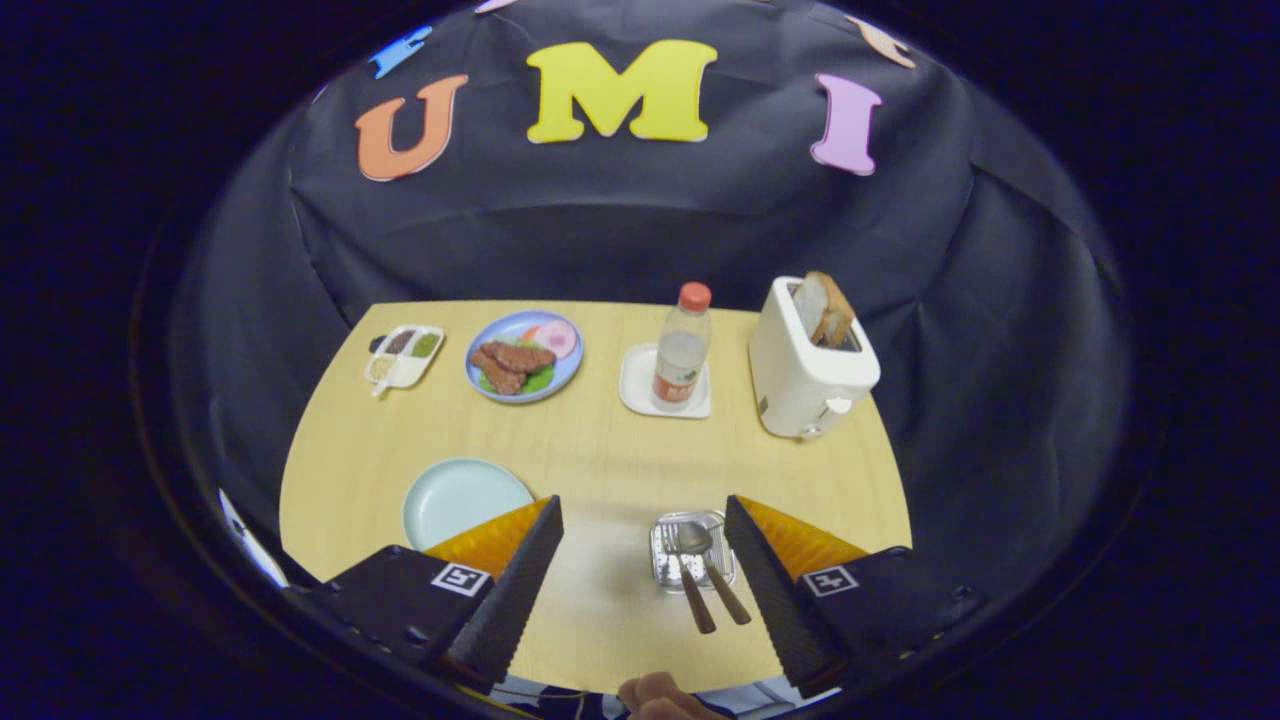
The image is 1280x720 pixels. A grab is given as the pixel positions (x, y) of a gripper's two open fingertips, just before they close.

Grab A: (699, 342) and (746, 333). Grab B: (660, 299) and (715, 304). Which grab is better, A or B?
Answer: B

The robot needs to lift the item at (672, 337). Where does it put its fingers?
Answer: [[659, 300], [726, 317]]

